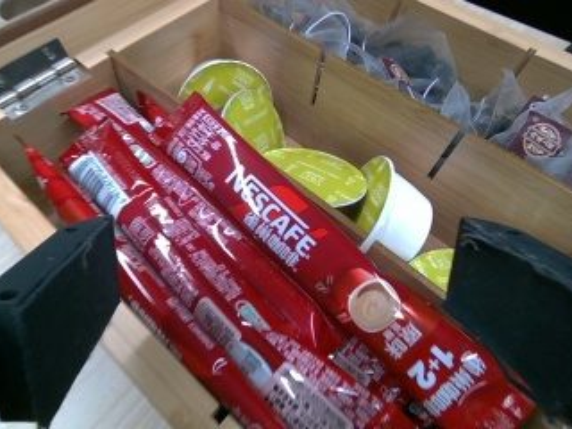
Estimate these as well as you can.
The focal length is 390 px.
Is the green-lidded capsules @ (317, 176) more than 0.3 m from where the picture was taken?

No.

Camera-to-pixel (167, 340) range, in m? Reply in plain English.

0.111 m.

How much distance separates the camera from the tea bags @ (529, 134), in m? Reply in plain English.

Approximately 0.178 m.

